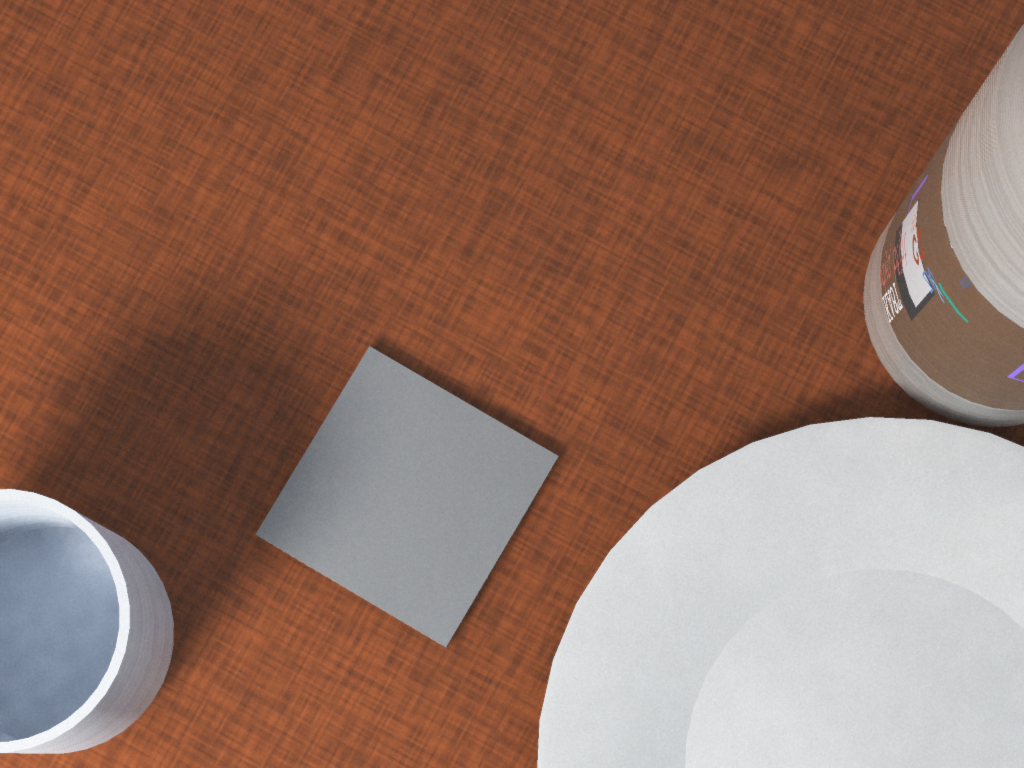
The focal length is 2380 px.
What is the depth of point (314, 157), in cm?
82.8
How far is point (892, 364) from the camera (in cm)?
80.3
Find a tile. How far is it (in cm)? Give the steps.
Location: (407, 496)
Opposite edges: (313, 440), (502, 552)
Apparent size = √((502 − 313)² + (552 − 440)²) = 220 px
Actual size ≈ 7.5 cm
Depth = focal length × actual size ÷ apparent size = 2380 × 7.5 ÷ 220 = 81.1 cm
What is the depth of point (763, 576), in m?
0.798
